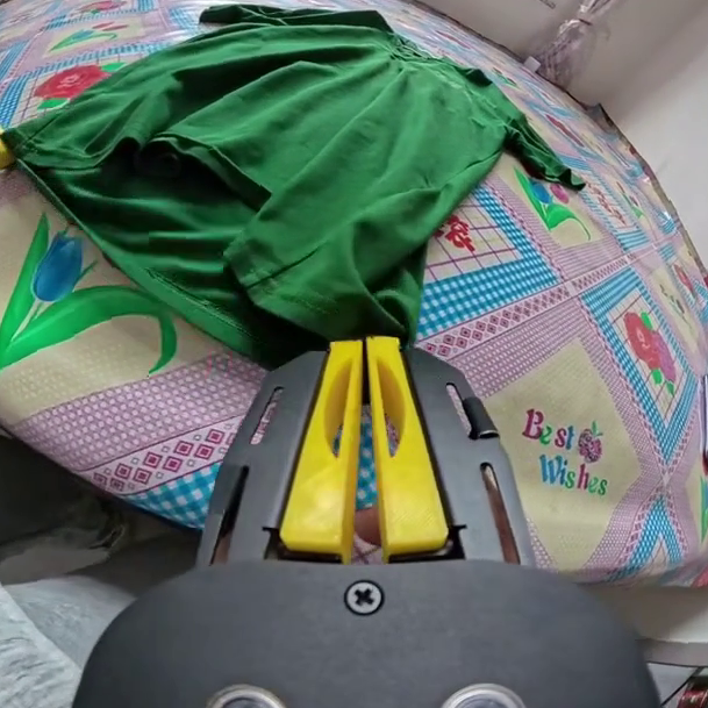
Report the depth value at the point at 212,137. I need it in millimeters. Looks like 218 millimeters.
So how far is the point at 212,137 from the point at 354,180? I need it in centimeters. Roughly 12.5 centimeters in a straight line.
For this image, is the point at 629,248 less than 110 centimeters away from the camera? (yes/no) yes
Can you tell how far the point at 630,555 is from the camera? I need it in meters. Approximately 0.229 meters.
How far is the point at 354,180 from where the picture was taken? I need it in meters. Close to 0.256 meters.
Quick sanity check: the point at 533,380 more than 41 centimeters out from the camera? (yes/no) no
